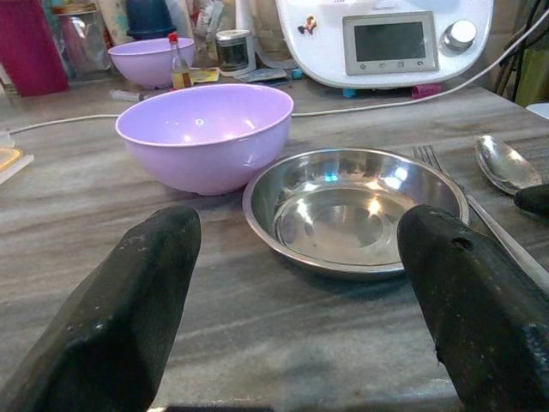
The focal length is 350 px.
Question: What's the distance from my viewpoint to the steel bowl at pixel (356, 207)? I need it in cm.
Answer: 24.8 centimetres.

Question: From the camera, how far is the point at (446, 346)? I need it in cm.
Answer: 7.5 centimetres.

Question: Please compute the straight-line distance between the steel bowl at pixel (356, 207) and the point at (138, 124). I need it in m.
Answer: 0.188 metres.

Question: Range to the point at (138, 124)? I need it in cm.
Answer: 28.6 centimetres.

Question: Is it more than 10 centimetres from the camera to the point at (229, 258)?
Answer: Yes.

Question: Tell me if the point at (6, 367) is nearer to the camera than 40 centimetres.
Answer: Yes.

